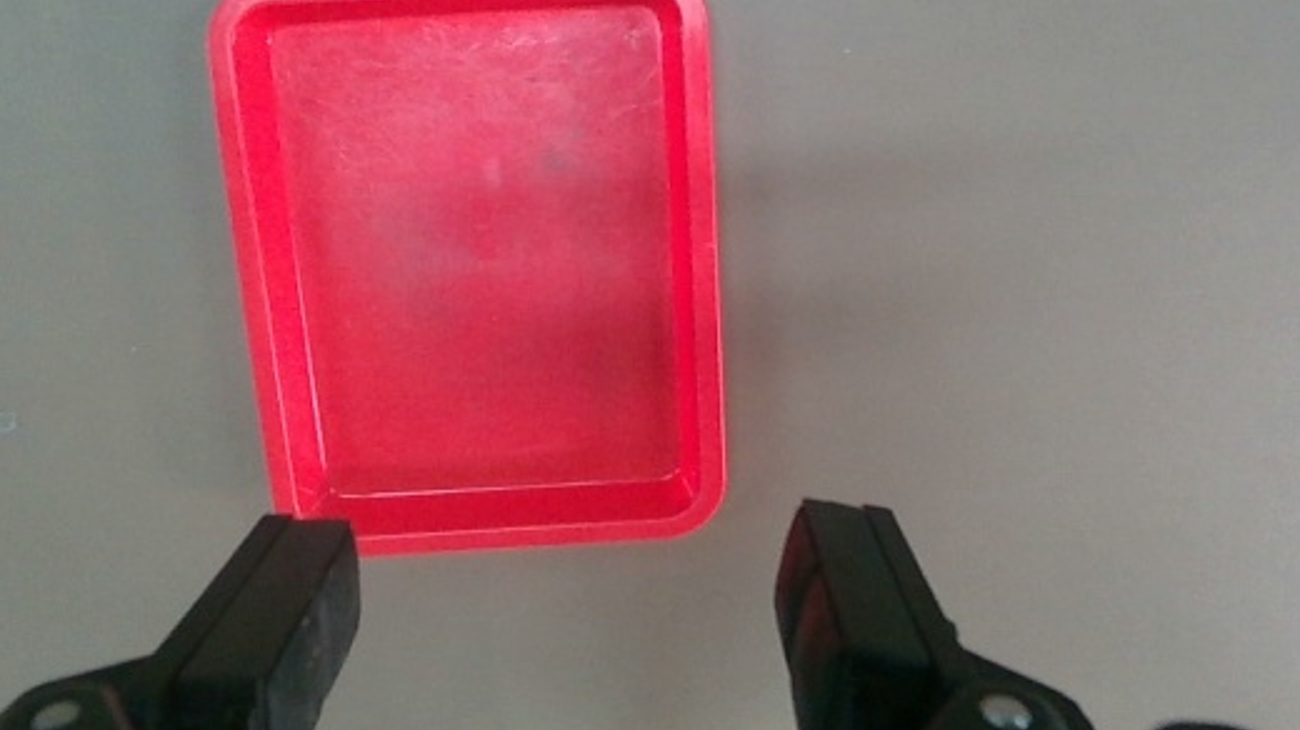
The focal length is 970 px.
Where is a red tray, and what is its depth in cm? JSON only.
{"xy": [468, 156], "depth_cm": 55.2}
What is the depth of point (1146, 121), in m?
0.556
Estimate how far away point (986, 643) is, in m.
0.629
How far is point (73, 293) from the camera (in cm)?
56.5
